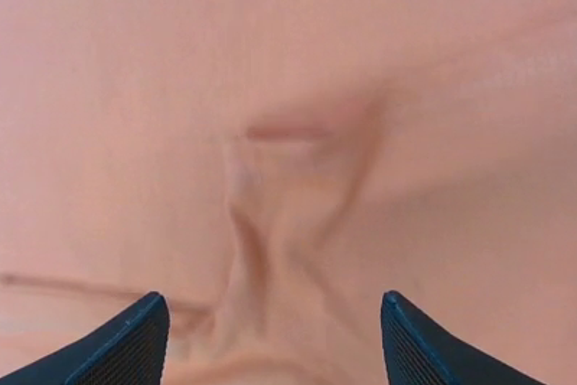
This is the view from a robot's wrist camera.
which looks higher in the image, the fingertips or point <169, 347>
The fingertips.
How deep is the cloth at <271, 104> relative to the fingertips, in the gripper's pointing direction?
Approximately 10.8cm.
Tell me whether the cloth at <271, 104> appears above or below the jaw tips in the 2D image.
Above.
